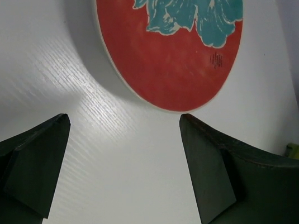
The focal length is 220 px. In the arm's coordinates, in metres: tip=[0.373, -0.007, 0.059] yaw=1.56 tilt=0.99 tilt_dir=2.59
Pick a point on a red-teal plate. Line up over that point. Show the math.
Red-teal plate: at (175, 52)
Where the gripper would land: (91, 109)
Gap right in the picture ≈ 0.089 m
Gap up in the picture ≈ 0.052 m
Picture right, in the arm's axes = (cos(yaw), sin(yaw)) = (cos(1.56), sin(1.56)) = (0.011, 1.000)
Picture up, in the arm's axes = (-sin(yaw), cos(yaw)) = (-1.000, 0.011)
Move = gap right × picture right + gap up × picture up = 0.089 × (0.011, 1.000) + 0.052 × (-1.000, 0.011) = (-0.051, 0.090) m
Target = tip + move = (0.373, -0.007) + (-0.051, 0.090) = (0.322, 0.083) m
Length of the move = √((-0.051)² + 0.090²) = 0.103 m
Lined up before the move (within 0.02 m)? 0.103 ≥ 0.02, so no
